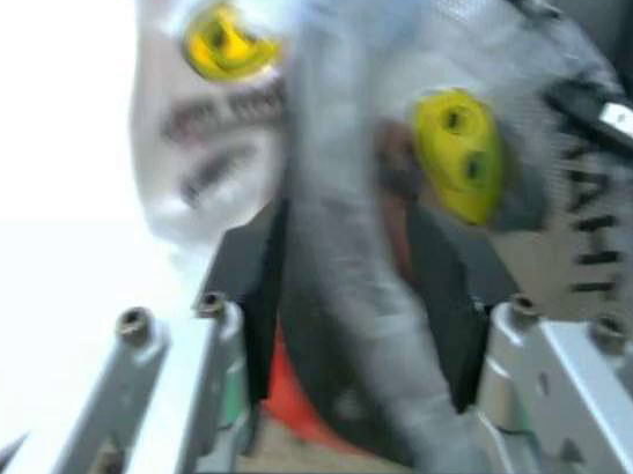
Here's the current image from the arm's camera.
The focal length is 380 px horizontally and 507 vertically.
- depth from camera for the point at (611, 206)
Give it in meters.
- 0.239 m
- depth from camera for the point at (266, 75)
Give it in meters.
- 0.431 m
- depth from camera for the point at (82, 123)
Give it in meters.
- 0.393 m
